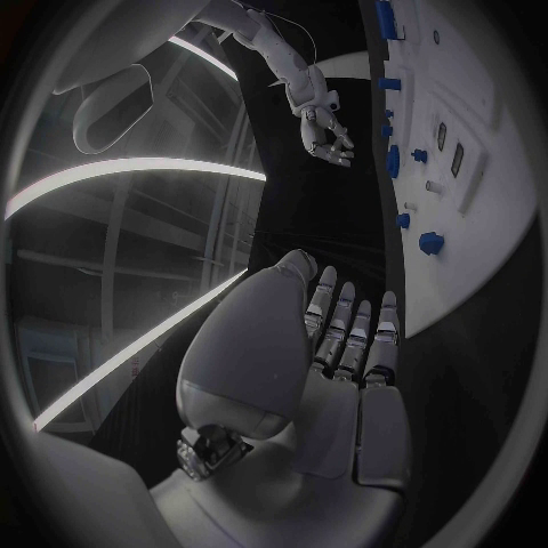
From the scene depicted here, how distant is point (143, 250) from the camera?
1.62 meters

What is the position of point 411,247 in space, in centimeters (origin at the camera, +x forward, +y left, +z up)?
(18.6, -21.2, 3.5)

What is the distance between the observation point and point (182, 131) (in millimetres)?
1609

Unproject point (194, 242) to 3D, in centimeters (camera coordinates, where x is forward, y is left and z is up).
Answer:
(222.8, 130.0, 41.2)

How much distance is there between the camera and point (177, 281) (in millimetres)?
2081

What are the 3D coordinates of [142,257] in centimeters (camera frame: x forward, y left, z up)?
(161.9, 182.2, 19.1)

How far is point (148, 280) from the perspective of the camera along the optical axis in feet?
5.68

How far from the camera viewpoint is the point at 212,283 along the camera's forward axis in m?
2.34

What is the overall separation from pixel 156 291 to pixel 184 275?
1.552 feet

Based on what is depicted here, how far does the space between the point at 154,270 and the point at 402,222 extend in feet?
8.20

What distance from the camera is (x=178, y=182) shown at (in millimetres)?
1865

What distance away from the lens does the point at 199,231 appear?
2266 mm

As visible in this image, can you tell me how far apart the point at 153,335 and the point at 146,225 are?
49.13 inches

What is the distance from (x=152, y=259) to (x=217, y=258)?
998 millimetres

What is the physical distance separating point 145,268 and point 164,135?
1486 millimetres

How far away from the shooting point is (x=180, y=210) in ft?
6.50

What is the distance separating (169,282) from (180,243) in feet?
1.64

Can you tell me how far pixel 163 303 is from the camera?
6.341 ft
